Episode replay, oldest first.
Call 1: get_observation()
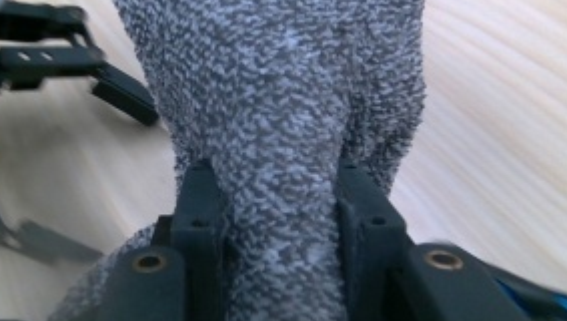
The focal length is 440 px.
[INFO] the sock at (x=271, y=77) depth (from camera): 3 in.
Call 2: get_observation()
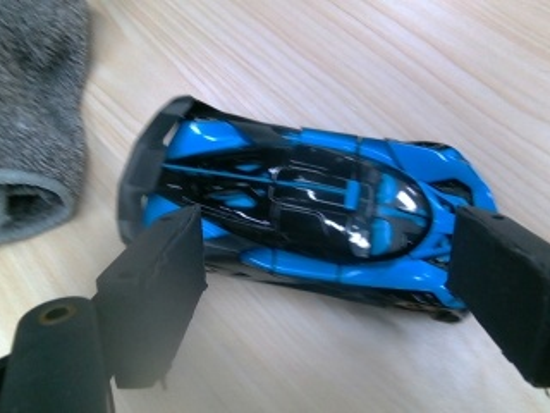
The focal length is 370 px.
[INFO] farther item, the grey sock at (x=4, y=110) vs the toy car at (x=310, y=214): The grey sock.
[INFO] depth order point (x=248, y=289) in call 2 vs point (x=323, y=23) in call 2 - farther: Point (x=323, y=23) in call 2.
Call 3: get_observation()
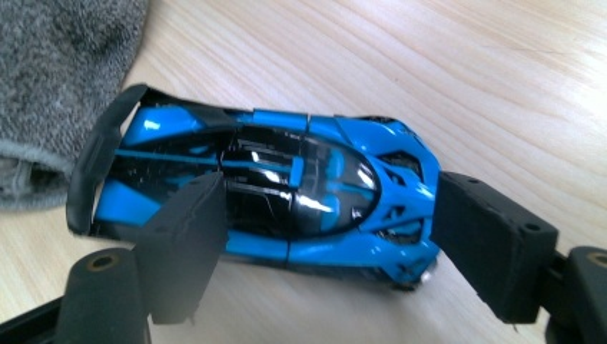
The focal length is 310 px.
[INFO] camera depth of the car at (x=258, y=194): 4 in.
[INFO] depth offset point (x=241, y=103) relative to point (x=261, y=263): 2 in.
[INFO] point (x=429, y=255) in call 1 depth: 3 in.
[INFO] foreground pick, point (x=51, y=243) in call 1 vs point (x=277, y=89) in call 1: Point (x=277, y=89) in call 1.
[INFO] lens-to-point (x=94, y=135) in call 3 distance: 5 in.
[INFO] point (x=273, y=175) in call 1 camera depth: 3 in.
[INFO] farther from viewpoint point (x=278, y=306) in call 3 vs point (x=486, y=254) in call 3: Point (x=278, y=306) in call 3.
